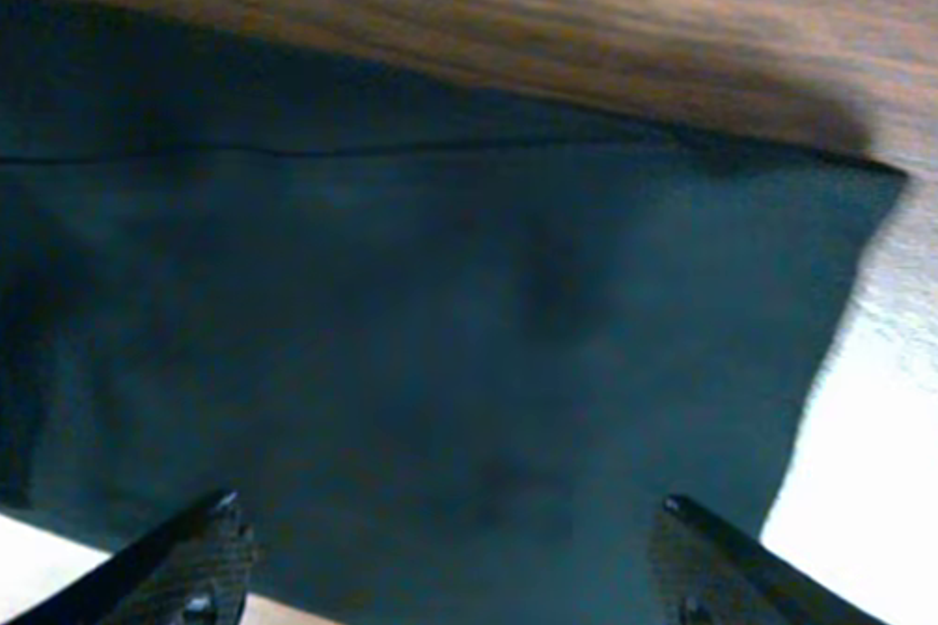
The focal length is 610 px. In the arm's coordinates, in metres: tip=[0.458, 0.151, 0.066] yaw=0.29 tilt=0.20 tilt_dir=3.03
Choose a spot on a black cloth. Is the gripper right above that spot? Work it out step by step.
Black cloth: at (338, 286)
Going straight down, the gripper lands at: (499, 343)
Error right in the image ≈ -0.044 m
Error up in the image ≈ 0.012 m
Image right, in the arm's axes = (cos(yaw), sin(yaw)) = (cos(0.29), sin(0.29)) = (0.958, 0.286)
Image up, in the arm's axes = (-sin(yaw), cos(yaw)) = (-0.286, 0.958)
Move = error right × image right + error up × image up = -0.044 × (0.958, 0.286) + 0.012 × (-0.286, 0.958) = (-0.046, -0.001) m
Target = tip + move = (0.458, 0.151) + (-0.046, -0.001) = (0.412, 0.150) m
Distance to move = √((-0.046)² + (-0.001)²) = 0.046 m
Lined up (within 0.02 m)? 0.046 ≥ 0.02, so no
